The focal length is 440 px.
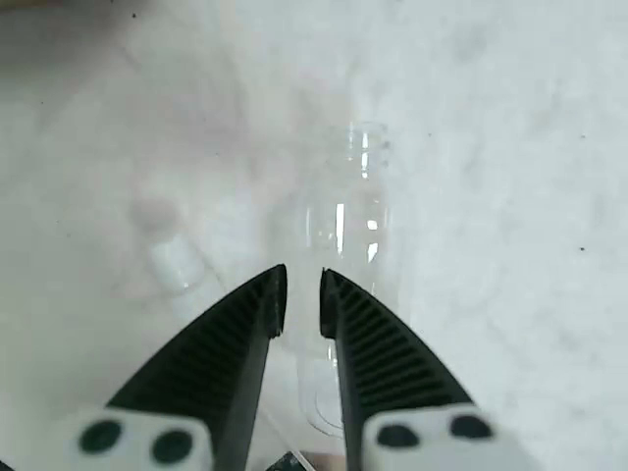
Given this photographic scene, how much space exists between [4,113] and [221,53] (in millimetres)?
85

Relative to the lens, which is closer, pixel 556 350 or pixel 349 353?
pixel 349 353

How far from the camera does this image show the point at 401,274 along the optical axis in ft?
0.584

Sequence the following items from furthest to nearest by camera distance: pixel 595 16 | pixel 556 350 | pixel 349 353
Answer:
pixel 556 350 → pixel 595 16 → pixel 349 353

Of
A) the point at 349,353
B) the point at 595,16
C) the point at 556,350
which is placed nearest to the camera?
the point at 349,353

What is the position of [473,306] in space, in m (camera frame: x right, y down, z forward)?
(0.061, 0.029, 0.181)

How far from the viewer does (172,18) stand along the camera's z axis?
0.147m

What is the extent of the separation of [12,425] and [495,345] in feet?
0.784

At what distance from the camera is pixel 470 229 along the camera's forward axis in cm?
16.8

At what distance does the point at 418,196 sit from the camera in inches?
6.48

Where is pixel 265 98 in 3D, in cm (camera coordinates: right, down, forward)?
(-2.0, -4.8, 15.5)

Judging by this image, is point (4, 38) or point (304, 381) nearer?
point (4, 38)

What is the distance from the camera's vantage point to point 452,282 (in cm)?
17.7

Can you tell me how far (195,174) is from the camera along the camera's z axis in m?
0.167

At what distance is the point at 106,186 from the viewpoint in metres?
0.171

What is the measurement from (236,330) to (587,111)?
0.443ft

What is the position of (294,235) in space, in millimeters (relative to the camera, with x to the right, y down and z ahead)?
(-11, 0, 174)

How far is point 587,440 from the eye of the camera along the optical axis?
20.5 centimetres

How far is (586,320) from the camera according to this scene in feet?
0.591

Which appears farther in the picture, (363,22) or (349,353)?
(363,22)

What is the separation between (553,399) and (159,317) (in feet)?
0.582

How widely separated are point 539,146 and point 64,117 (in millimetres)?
170
